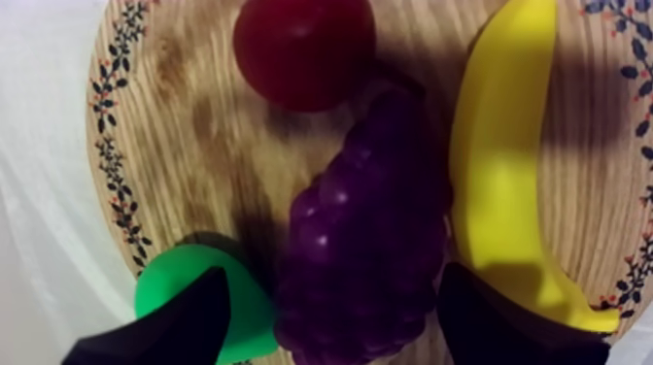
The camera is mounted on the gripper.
The camera is separated from the surface at (x=398, y=209) by 123 millimeters.
The surface at (x=161, y=71) lies at a distance from the surface at (x=299, y=301) of about 130 millimeters.
In the real scene, the surface at (x=306, y=243) and the surface at (x=398, y=209) are separated by 35 millimeters, point to point.
Of the surface at (x=589, y=74) and the surface at (x=128, y=311), the lower depth value goes to the surface at (x=589, y=74).
Of the surface at (x=161, y=71) and the surface at (x=24, y=64), the one with the larger depth is the surface at (x=24, y=64).
In the real scene, the surface at (x=589, y=74) and the surface at (x=128, y=311) are separated by 354 millimeters, point to point.
Seen from the camera, the surface at (x=306, y=243) lies at a depth of 132 millimeters.
The surface at (x=299, y=301) is at a depth of 135 millimeters.
